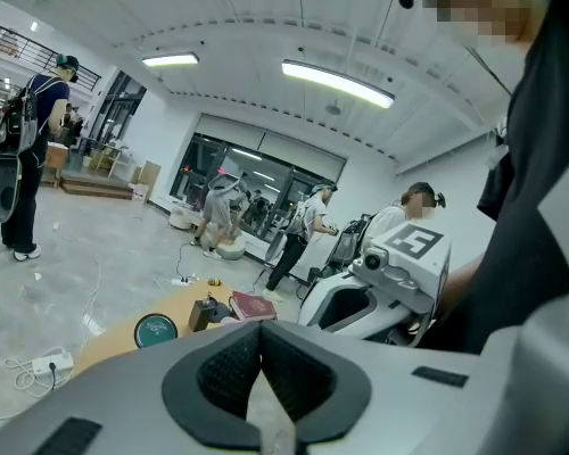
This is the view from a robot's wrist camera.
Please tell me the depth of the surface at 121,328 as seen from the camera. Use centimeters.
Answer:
Around 38.1 cm
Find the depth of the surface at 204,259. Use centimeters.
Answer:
Around 233.9 cm
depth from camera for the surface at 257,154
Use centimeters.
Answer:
Around 375.1 cm
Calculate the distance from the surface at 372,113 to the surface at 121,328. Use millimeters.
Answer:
Around 3321 mm
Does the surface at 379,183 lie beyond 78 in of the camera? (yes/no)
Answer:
Yes
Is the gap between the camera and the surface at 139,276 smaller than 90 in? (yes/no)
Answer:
Yes
